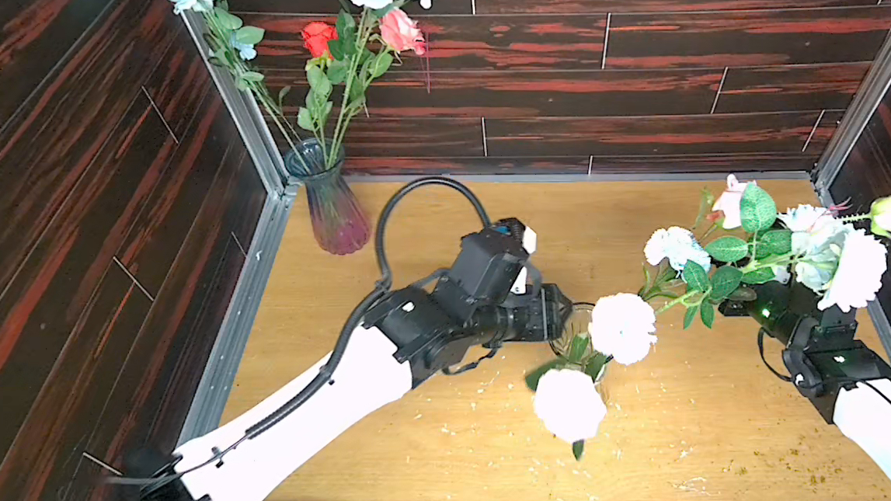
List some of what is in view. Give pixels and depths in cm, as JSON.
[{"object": "red pink white rose bouquet", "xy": [374, 24], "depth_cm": 85.8}]
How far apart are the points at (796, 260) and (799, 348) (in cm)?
15.1
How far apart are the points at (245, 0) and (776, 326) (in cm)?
89.0
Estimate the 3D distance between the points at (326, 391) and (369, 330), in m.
0.065
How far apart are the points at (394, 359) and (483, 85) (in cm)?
68.6
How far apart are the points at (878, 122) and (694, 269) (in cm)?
71.3
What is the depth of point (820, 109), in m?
1.127
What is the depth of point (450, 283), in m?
0.564
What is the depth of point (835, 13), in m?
0.954
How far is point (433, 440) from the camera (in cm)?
87.8
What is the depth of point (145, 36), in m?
0.836
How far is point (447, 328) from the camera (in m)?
0.521
